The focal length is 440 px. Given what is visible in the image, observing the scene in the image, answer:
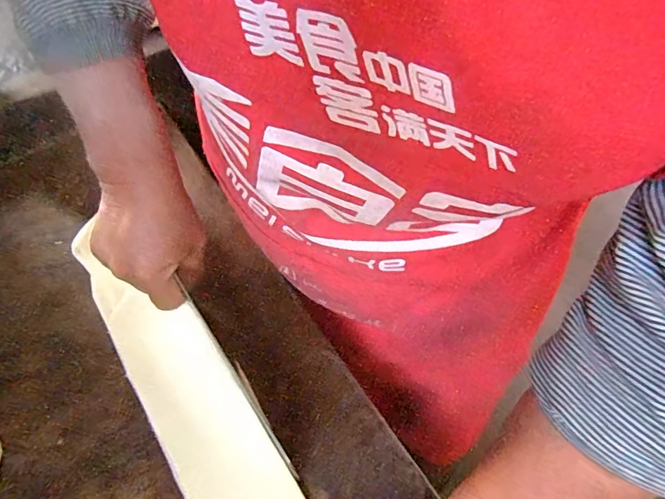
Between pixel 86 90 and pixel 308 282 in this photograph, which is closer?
pixel 86 90

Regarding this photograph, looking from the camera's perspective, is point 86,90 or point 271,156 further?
point 86,90

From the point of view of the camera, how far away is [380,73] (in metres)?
0.169

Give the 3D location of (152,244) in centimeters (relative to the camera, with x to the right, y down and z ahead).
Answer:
(-13.2, -0.4, 31.2)

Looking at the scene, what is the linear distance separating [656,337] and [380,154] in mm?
146

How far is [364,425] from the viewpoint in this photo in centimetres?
35.3

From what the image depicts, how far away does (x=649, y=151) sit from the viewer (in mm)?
180

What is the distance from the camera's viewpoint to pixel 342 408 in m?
0.361

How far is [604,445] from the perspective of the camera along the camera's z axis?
0.712 feet

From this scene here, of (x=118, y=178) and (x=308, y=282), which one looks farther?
(x=308, y=282)

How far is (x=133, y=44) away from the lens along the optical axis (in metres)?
0.294

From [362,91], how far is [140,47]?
0.198 metres

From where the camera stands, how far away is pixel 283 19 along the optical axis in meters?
0.167

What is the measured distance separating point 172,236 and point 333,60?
0.200 m

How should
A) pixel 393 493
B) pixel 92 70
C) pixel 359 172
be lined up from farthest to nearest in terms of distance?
pixel 393 493 > pixel 92 70 > pixel 359 172

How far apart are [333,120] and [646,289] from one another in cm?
15.8

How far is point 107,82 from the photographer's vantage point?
292mm

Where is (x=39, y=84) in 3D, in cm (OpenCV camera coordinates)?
(-34.6, -19.3, 50.8)

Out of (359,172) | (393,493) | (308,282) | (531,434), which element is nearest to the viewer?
(359,172)

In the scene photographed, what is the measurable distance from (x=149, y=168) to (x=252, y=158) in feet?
0.346

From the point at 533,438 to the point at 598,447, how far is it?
41mm

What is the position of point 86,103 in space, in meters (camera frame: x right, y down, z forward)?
(-0.167, -0.098, 0.294)

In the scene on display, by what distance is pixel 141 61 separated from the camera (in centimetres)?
30.1
